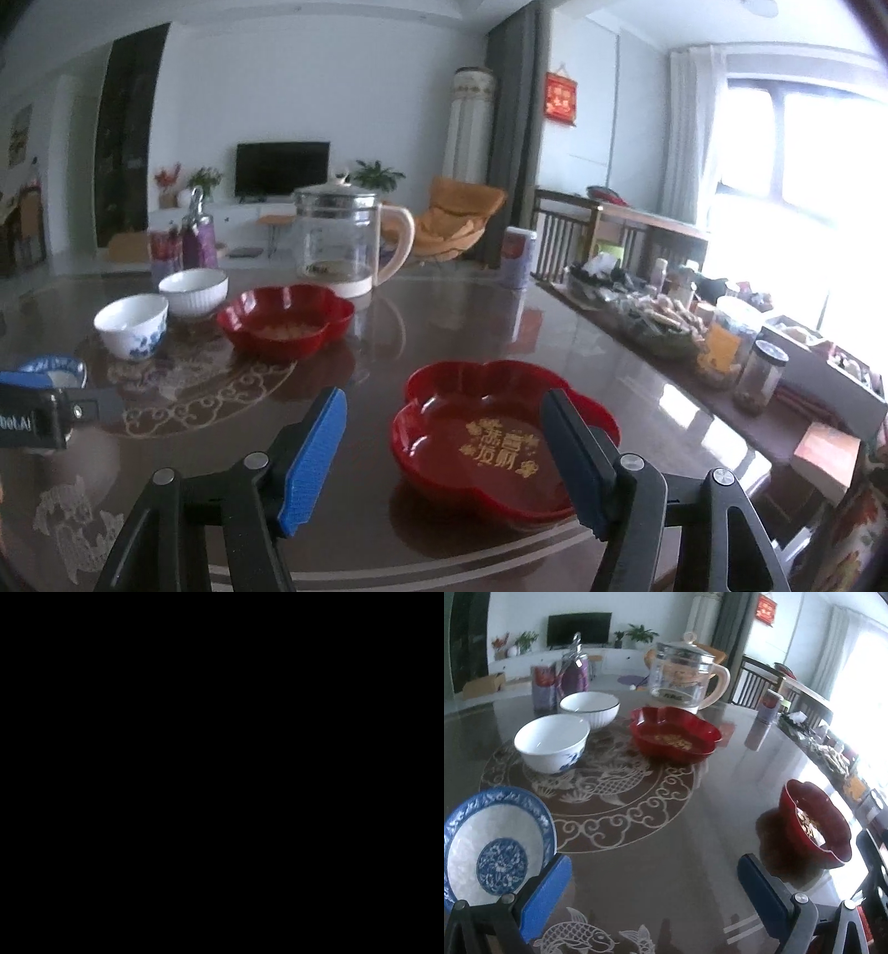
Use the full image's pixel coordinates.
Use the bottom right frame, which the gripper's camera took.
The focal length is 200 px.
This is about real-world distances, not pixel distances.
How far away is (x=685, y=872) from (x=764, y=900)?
0.137 meters

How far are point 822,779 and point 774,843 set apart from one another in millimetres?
382

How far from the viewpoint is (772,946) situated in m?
0.135

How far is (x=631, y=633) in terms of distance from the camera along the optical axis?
2281mm

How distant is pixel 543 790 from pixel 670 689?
361 millimetres

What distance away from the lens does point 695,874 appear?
0.645 ft

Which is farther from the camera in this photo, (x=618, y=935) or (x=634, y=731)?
(x=634, y=731)

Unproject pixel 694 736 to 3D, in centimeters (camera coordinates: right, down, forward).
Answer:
(6.0, -7.7, 41.6)

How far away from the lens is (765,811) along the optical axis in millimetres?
300

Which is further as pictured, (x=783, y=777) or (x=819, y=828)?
(x=783, y=777)

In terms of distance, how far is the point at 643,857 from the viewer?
0.657 feet

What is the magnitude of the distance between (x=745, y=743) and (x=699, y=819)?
0.306 m

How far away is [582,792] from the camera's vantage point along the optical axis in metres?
0.250

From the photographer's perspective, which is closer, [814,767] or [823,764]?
[814,767]

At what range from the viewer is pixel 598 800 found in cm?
24.6

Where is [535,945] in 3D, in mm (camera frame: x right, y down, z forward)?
(-115, 148, 99)

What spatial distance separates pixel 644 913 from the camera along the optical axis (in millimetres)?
153
